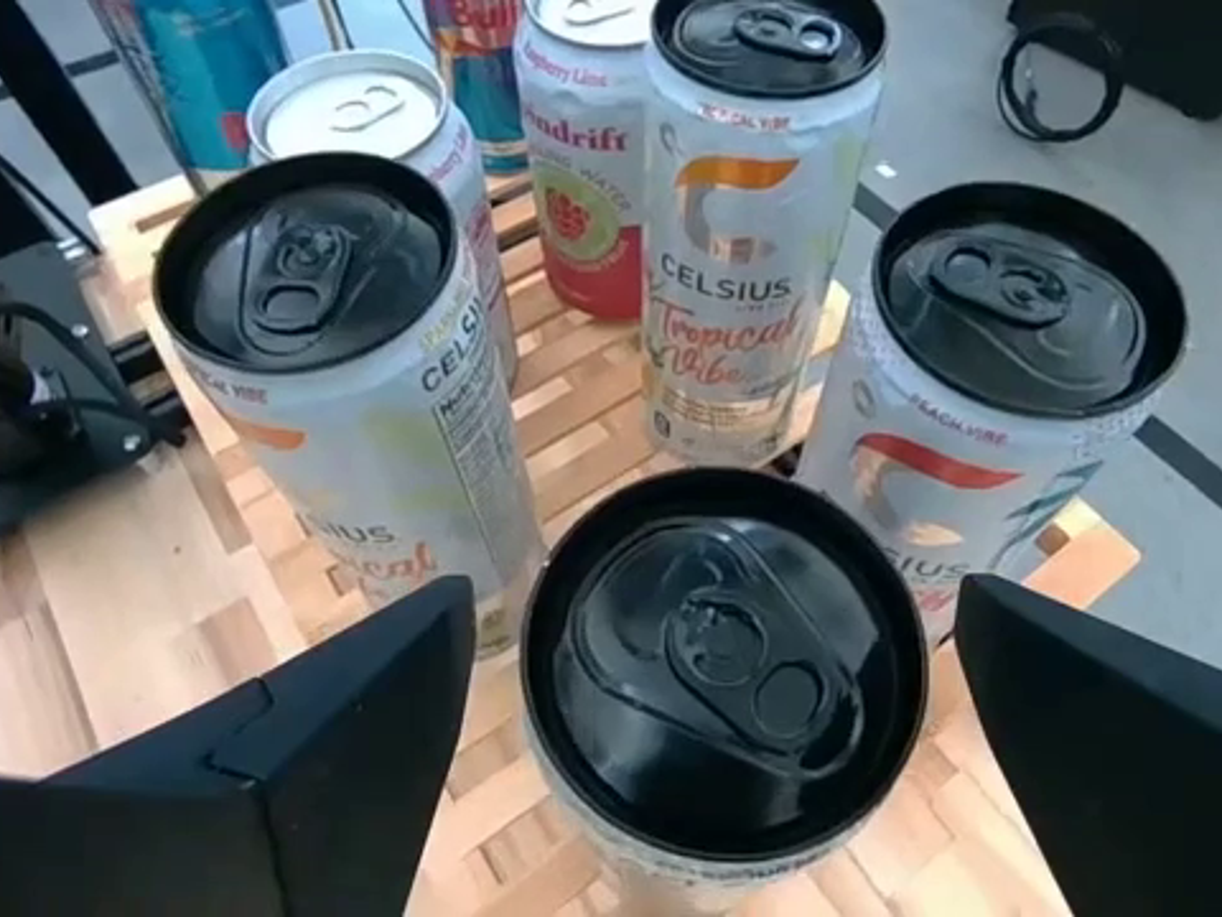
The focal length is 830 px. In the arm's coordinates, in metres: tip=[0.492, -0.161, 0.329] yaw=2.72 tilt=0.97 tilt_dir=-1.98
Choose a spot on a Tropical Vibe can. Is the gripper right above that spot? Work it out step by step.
Tropical Vibe can: pixel (757, 215)
Where the gripper would land: (724, 602)
Gap right in the picture ~ 0.016 m
Gap up in the picture ~ 0.115 m
Picture right, in the arm's axes = (cos(yaw), sin(yaw)) = (cos(2.72), sin(2.72)) = (-0.912, 0.409)
Picture up, in the arm's axes = (-sin(yaw), cos(yaw)) = (-0.409, -0.912)
Move = gap right * picture right + gap up * picture up = 0.016 * (-0.912, 0.409) + 0.115 * (-0.409, -0.912) = (-0.062, -0.098) m
Goal = tip + move = (0.492, -0.161) + (-0.062, -0.098) = (0.430, -0.259) m
Length of the move = sqrt((-0.062)**2 + (-0.098)**2) = 0.116 m
Lined up (within 0.02 m)? 0.116 >= 0.02, so no
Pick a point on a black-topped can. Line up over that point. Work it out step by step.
Black-topped can: pixel (719, 648)
Where the gripper would land: (724, 602)
Gap right in the picture ~ -0.001 m
Gap up in the picture ~ -0.006 m
Picture right, in the arm's axes = (cos(yaw), sin(yaw)) = (cos(2.72), sin(2.72)) = (-0.912, 0.409)
Picture up, in the arm's axes = (-sin(yaw), cos(yaw)) = (-0.409, -0.912)
Move = gap right * picture right + gap up * picture up = -0.001 * (-0.912, 0.409) + (-0.006) * (-0.409, -0.912) = (0.003, 0.005) m
Goal = tip + move = (0.492, -0.161) + (0.003, 0.005) = (0.495, -0.156) m
Length of the move = sqrt(0.003**2 + 0.005**2) = 0.006 m
Lined up already (within 0.02 m)? 0.006 < 0.02, so yes
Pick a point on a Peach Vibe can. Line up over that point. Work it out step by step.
Peach Vibe can: pixel (999, 411)
Where the gripper would land: (724, 602)
Gap right in the picture ~ 0.047 m
Gap up in the picture ~ 0.037 m
Picture right, in the arm's axes = (cos(yaw), sin(yaw)) = (cos(2.72), sin(2.72)) = (-0.912, 0.409)
Picture up, in the arm's axes = (-sin(yaw), cos(yaw)) = (-0.409, -0.912)
Move = gap right * picture right + gap up * picture up = 0.047 * (-0.912, 0.409) + 0.037 * (-0.409, -0.912) = (-0.058, -0.015) m
Goal = tip + move = (0.492, -0.161) + (-0.058, -0.015) = (0.434, -0.176) m
Length of the move = sqrt((-0.058)**2 + (-0.015)**2) = 0.060 m
Lined up already (within 0.02 m)? 0.060 >= 0.02, so no
